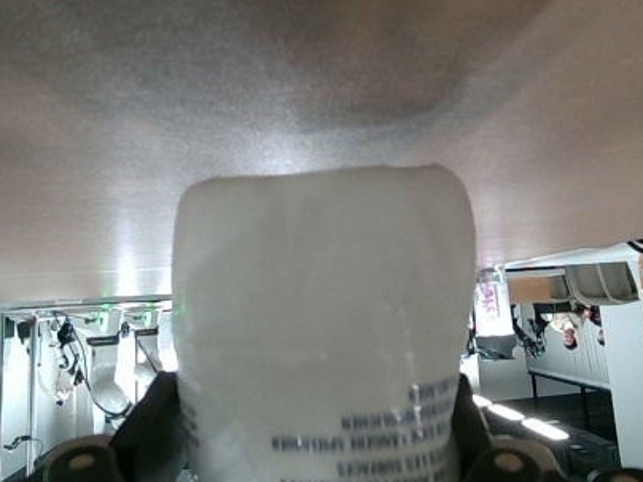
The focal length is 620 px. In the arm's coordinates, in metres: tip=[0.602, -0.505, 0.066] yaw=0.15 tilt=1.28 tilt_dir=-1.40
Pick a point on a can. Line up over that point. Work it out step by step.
Can: pixel (322, 341)
Going straight down, the gripper lands at: (293, 148)
Offset right in the image ≈ 0.007 m
Offset up in the image ≈ 0.045 m (measured parallel to the ground, though from here the point appears below the landing spot)
Image right, in the arm's axes = (cos(yaw), sin(yaw)) = (cos(0.15), sin(0.15)) = (0.989, 0.149)
Image up, in the arm's axes = (-sin(yaw), cos(yaw)) = (-0.149, 0.989)
Move = offset right × image right + offset up × image up = 0.007 × (0.989, 0.149) + 0.045 × (-0.149, 0.989) = (0.000, 0.046) m
New position = tip + move = (0.602, -0.505) + (0.000, 0.046) = (0.602, -0.459) m
Length of the move = √(0.000² + 0.046²) = 0.046 m
Lined up before moving (within 0.02 m)? 0.046 ≥ 0.02, so no
